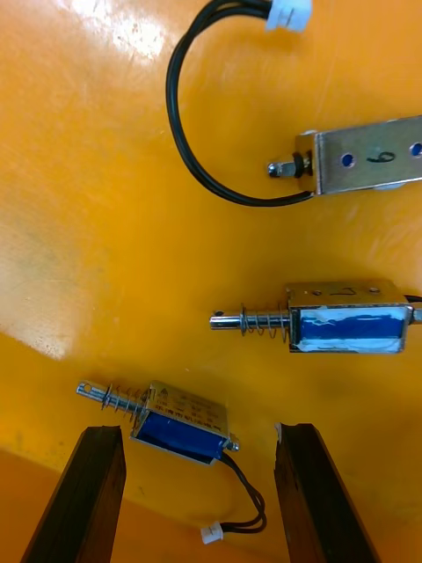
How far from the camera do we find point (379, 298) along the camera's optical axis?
9.1 cm

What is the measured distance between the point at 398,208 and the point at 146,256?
0.233 feet

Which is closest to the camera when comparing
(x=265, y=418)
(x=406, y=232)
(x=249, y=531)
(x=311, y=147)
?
(x=311, y=147)

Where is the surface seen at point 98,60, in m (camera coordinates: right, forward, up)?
(-0.024, 0.080, 0.050)

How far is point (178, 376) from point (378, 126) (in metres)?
0.09

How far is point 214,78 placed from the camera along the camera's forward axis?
82mm

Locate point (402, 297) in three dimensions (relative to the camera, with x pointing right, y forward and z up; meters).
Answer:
(0.052, 0.090, -0.007)

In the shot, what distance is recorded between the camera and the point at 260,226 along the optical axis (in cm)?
9.6

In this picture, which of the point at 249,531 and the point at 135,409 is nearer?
the point at 135,409

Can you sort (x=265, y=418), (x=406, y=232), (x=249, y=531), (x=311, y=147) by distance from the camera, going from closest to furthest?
(x=311, y=147) → (x=406, y=232) → (x=265, y=418) → (x=249, y=531)

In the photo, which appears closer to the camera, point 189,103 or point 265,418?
point 189,103

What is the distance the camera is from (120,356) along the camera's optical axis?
11.4cm

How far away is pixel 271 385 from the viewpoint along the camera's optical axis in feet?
0.39

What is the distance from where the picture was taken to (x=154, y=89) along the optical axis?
82 mm

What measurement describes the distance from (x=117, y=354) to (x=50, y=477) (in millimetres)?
66

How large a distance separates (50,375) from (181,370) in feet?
0.15

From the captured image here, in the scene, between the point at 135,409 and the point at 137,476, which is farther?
the point at 137,476

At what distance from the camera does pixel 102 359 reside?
0.376 feet

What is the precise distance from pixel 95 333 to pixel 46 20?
0.274 feet

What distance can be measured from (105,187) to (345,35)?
0.223ft

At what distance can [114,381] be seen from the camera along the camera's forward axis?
0.388 ft

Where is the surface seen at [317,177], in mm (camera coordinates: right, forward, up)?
(25, 76, 21)

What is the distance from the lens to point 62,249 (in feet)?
0.33
